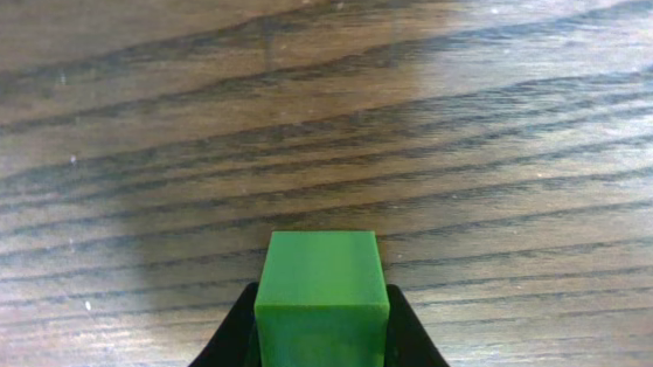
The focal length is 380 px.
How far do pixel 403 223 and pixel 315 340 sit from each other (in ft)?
0.119

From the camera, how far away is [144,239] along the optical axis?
0.323ft

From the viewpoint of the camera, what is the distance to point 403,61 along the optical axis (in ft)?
0.258

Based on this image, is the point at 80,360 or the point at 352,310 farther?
the point at 80,360

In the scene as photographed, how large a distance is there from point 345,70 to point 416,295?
0.062 meters

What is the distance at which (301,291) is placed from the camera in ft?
0.242

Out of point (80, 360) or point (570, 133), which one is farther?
point (80, 360)

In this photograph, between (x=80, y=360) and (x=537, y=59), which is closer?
(x=537, y=59)

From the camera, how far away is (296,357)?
2.71 inches

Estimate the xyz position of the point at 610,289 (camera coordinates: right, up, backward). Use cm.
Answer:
(7.6, -2.8, -10.1)

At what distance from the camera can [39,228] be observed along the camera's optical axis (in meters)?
0.098

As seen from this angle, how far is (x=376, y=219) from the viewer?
3.71 inches

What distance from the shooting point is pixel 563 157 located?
0.283 feet

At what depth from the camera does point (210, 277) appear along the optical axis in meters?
0.103

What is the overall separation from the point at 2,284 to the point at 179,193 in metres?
0.062

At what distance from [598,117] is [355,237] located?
0.060m

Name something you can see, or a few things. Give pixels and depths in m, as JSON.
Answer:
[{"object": "green cube", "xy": [319, 300], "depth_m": 0.072}]

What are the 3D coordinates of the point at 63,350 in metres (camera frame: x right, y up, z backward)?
(-0.080, -0.051, -0.116)
